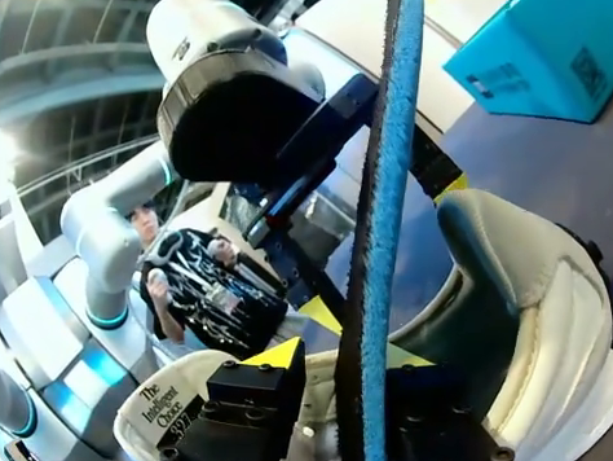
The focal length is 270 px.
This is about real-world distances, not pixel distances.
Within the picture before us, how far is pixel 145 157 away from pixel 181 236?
2.511 feet

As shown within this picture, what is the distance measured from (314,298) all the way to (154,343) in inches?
25.73

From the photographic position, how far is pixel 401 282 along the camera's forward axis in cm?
35.0

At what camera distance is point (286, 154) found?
155 millimetres

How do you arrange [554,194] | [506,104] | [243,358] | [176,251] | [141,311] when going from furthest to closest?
[176,251], [243,358], [141,311], [506,104], [554,194]

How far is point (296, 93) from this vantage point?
0.413ft

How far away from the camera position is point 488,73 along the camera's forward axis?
0.938ft

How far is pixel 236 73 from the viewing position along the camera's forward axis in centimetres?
9.9

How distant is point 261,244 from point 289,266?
25 mm

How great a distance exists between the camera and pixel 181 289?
107.1 centimetres

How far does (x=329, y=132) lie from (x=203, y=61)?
0.250 ft

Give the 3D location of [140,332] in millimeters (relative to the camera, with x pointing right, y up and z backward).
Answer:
(-434, -251, -570)

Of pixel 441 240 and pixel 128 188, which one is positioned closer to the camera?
pixel 441 240

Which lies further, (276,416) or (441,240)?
(441,240)

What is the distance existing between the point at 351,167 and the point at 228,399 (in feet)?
7.052

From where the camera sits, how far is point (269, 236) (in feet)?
0.589

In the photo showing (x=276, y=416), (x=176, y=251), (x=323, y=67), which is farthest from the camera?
(x=323, y=67)

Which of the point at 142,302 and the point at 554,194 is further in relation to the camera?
the point at 142,302

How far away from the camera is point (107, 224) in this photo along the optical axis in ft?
1.339

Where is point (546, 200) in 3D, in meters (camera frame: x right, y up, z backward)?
(0.213, 0.030, -0.173)

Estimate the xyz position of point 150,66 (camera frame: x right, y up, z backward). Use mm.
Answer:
(-2704, 2729, -3422)

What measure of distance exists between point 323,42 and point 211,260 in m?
1.547

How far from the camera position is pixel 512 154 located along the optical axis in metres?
0.273
